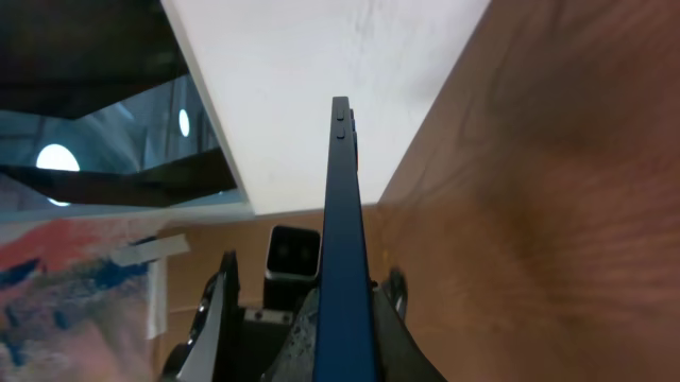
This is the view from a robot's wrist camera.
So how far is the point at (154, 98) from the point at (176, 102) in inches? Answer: 1.3 inches
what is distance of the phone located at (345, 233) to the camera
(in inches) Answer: 3.4 inches
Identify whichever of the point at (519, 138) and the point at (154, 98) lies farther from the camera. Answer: The point at (154, 98)
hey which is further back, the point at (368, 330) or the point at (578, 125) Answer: The point at (578, 125)
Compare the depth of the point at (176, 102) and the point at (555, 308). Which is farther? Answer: The point at (176, 102)
